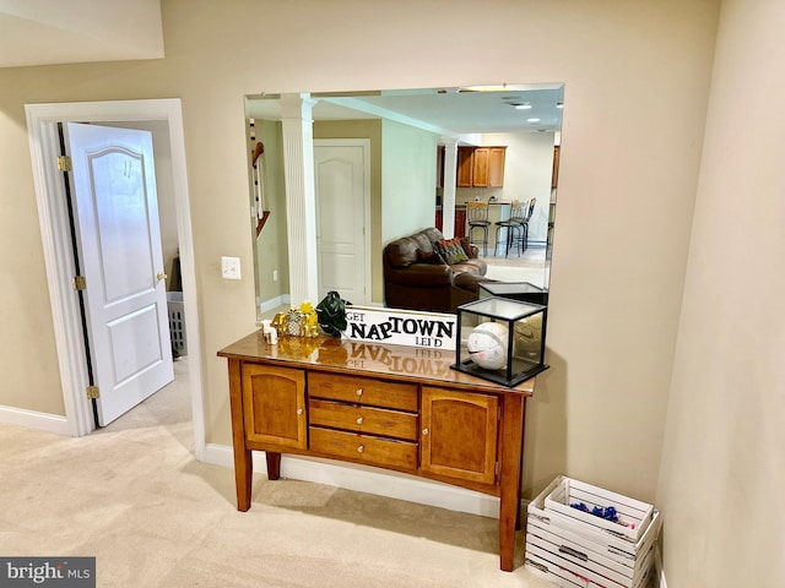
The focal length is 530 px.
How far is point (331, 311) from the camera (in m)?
2.535
